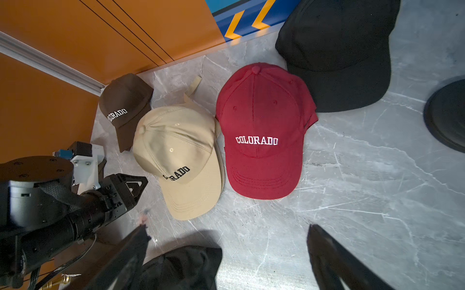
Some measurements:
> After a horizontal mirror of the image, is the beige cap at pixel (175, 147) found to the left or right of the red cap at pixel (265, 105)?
Right.
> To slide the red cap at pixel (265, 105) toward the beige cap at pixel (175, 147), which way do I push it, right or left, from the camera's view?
Left.
